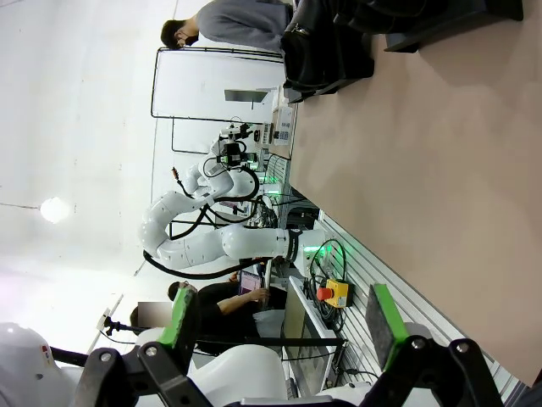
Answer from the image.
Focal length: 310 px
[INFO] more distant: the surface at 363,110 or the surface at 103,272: surface at 103,272
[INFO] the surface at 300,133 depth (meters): 1.18
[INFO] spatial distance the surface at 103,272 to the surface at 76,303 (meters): 0.86
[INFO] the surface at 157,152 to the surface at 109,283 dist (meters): 2.08
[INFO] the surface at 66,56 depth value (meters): 3.59
